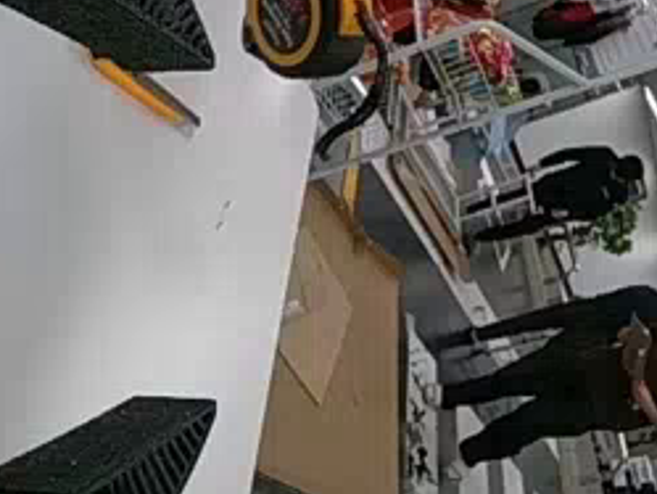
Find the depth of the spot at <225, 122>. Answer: approximately 77.3 cm
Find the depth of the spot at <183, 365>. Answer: approximately 58.7 cm
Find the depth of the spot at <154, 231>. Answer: approximately 60.6 cm
